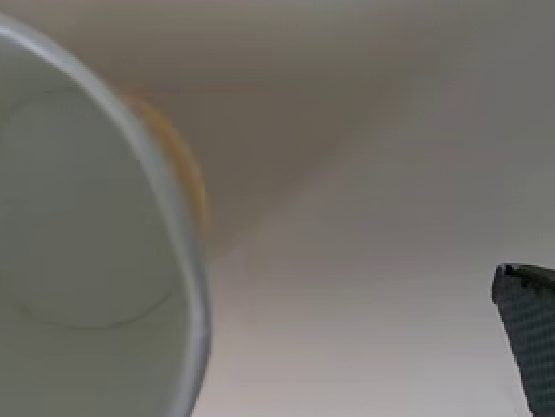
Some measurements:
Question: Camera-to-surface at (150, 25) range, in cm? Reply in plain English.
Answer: The distance between the lens and the surface at (150, 25) is 17cm.

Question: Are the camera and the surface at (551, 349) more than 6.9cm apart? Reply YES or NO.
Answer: YES

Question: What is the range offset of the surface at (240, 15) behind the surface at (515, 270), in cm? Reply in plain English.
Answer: Seen from the camera, the surface at (240, 15) lies further off than the surface at (515, 270) by about 7cm.

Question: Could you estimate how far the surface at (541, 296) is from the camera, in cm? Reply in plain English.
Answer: In camera coordinates, the surface at (541, 296) has a depth of 10cm.

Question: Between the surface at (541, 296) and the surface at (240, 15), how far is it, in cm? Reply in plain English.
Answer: The distance from the surface at (240, 15) to the surface at (541, 296) is 10cm.

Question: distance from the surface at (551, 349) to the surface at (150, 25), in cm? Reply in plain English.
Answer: The surface at (150, 25) lies at a distance from the surface at (551, 349) of about 11cm.

